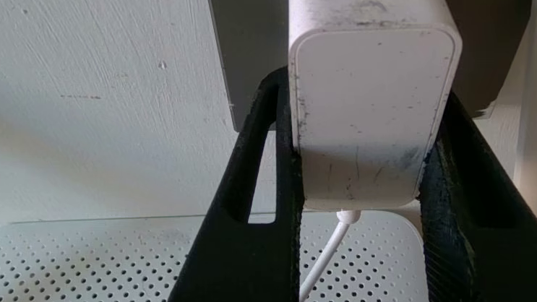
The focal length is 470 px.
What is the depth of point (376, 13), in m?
0.083
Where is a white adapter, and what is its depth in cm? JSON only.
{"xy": [375, 38], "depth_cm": 8.3}
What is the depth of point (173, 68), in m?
0.157
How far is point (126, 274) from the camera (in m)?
0.207
